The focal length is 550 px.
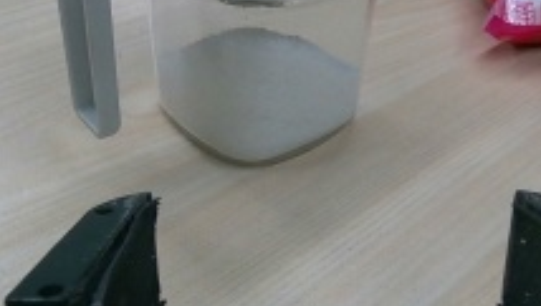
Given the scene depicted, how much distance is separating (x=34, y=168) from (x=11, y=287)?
5.5 centimetres

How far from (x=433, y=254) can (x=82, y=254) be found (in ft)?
0.433

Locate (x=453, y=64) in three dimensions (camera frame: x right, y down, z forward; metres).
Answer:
(0.093, -0.045, 0.279)

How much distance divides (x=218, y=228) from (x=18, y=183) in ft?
0.247

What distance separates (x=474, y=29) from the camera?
1.021ft

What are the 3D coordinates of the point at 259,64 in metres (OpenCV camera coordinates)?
(-0.004, -0.029, 0.182)

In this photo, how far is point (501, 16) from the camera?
0.276 meters

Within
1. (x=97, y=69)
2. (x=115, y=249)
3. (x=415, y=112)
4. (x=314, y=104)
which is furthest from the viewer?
(x=415, y=112)

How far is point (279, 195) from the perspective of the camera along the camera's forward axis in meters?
0.198

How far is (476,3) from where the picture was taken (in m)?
0.338

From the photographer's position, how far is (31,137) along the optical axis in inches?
8.59

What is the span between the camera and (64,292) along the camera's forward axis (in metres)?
0.067

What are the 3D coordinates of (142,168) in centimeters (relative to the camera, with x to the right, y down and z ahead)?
(-4.8, 0.6, 20.7)

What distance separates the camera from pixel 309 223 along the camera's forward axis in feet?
0.617

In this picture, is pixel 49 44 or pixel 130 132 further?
pixel 49 44

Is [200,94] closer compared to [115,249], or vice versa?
[115,249]

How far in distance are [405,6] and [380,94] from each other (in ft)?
0.335

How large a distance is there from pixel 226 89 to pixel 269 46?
2.2 centimetres

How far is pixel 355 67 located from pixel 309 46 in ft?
0.099

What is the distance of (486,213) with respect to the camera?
0.196 m

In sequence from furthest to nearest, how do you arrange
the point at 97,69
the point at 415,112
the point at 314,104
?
the point at 415,112 → the point at 314,104 → the point at 97,69

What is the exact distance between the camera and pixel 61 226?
0.598 feet
